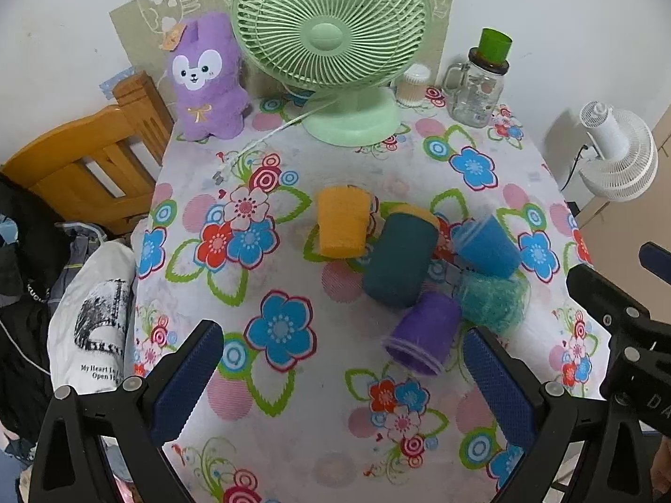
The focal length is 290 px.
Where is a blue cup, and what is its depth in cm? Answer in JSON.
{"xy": [488, 246], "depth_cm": 30.7}
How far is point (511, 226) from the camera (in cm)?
38.3
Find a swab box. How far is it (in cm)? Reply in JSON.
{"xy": [413, 83], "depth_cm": 45.1}
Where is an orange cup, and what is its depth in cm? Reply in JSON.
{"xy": [342, 222], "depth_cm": 32.8}
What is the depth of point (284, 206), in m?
0.401
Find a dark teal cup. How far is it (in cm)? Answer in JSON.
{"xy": [399, 260], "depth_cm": 30.8}
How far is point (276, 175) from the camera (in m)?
0.426
